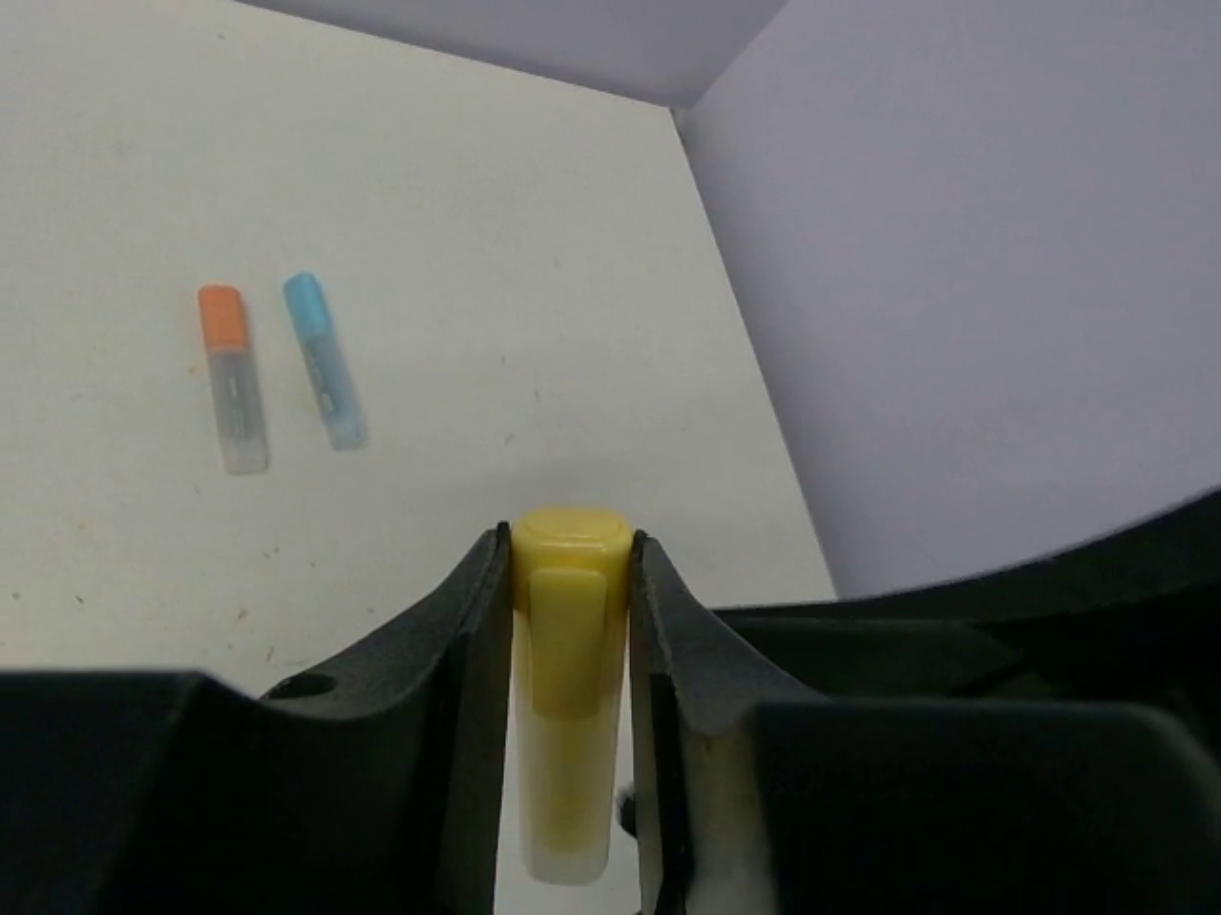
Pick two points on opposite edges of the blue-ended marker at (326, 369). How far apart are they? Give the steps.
Actual size ≈ 11.9 cm
Edges: (298, 276), (351, 447)
Size in pixels = √((351 - 298)² + (447 - 276)²) = 179 px
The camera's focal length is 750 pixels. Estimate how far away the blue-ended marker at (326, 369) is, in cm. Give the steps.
Depth = focal length · actual size / size in pixels = 750 · 11.9 / 179 = 49.9 cm
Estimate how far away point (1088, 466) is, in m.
0.56
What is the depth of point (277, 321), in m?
0.49
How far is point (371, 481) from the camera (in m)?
0.49
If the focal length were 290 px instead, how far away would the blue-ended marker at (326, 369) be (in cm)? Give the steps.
Depth = focal length · actual size / size in pixels = 290 · 11.9 / 179 = 19.3 cm
